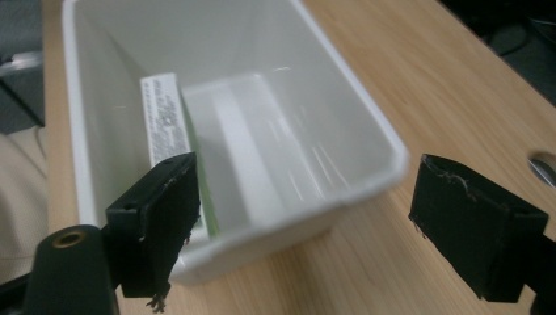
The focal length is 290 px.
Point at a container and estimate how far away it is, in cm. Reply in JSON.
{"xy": [298, 146], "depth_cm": 31.8}
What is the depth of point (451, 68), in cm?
39.9
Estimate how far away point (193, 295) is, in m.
0.24
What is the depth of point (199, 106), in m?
0.34
